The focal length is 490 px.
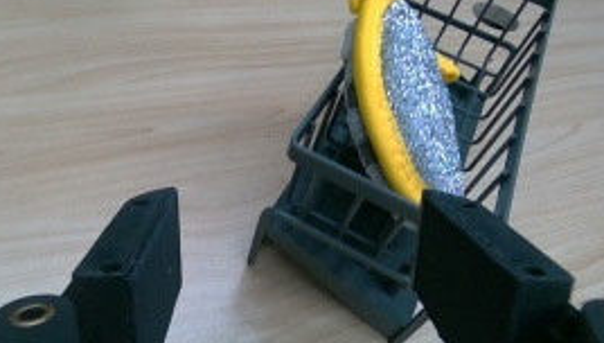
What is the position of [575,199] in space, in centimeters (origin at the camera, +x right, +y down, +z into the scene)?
(19.9, 2.1, 37.7)

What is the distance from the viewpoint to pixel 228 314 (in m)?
0.253

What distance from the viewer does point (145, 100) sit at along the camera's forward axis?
0.334 m

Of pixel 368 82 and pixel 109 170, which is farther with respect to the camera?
pixel 109 170

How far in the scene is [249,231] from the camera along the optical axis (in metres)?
0.289

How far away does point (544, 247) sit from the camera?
0.339 m

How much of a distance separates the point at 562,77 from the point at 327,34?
224 millimetres

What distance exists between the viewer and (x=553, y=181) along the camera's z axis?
0.384m

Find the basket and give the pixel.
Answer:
(316, 141)

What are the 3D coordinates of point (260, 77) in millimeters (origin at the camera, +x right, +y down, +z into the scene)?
(-33, -71, 379)

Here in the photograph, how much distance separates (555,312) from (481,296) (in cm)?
1.1

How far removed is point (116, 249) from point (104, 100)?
278 mm

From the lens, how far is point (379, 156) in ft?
0.634

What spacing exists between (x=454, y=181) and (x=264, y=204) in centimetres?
13.1

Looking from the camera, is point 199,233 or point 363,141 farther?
point 199,233

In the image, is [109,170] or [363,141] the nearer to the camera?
[363,141]

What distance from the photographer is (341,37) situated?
1.438 feet

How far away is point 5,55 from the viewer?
1.079 ft
